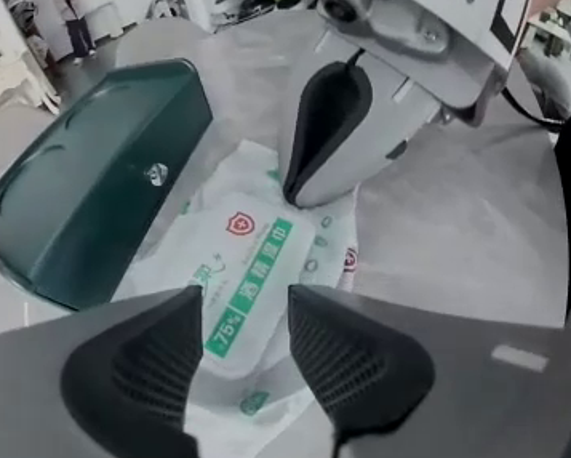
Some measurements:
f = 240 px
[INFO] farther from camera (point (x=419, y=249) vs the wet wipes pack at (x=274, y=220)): Point (x=419, y=249).
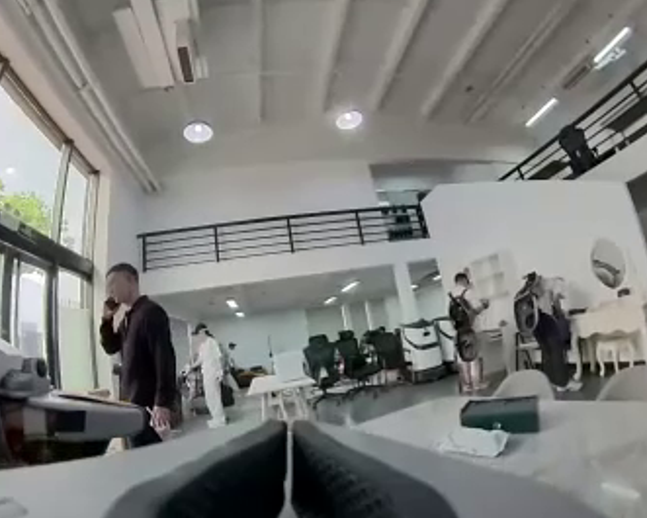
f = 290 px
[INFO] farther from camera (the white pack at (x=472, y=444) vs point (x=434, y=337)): Point (x=434, y=337).
